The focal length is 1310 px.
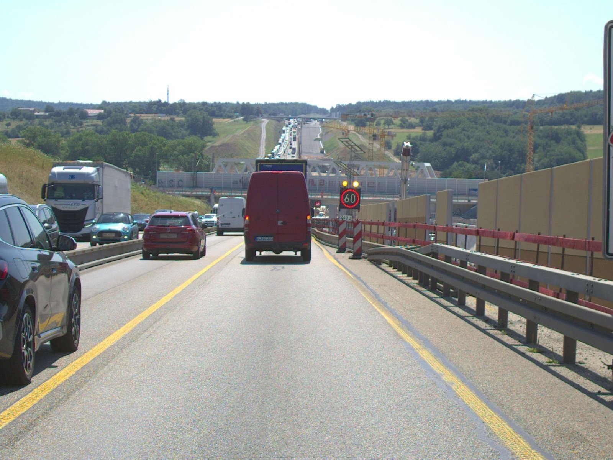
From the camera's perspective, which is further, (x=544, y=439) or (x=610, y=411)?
(x=610, y=411)

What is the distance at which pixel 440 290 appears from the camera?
81.9 ft

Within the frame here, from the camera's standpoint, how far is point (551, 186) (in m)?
40.5

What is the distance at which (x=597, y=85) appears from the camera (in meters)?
11.0

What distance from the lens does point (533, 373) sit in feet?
40.7

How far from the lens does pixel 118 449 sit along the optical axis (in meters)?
8.31

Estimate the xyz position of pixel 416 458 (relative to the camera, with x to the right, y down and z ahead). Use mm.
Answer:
(681, 1404, 8134)

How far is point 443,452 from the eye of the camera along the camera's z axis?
8377mm

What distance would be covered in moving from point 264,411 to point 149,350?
4.30 m

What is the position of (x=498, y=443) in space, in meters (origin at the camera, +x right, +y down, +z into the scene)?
(1.27, 1.41, 8.73)

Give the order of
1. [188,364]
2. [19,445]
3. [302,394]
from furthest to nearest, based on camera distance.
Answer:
[188,364], [302,394], [19,445]

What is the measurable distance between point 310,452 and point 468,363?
5199 mm

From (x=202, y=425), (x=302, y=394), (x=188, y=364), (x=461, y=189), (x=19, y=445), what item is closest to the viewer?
(x=19, y=445)

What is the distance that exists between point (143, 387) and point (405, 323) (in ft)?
23.5

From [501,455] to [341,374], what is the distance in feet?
13.5

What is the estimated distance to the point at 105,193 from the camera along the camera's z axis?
66.2 m

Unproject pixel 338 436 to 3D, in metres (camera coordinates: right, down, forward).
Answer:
(0.22, 1.38, 8.81)

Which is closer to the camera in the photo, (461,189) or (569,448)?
(569,448)

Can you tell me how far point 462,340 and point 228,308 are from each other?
18.7 ft

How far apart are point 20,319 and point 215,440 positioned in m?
2.54

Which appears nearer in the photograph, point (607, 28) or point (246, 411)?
point (246, 411)

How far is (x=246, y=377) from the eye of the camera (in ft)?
38.8

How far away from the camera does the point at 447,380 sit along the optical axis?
462 inches
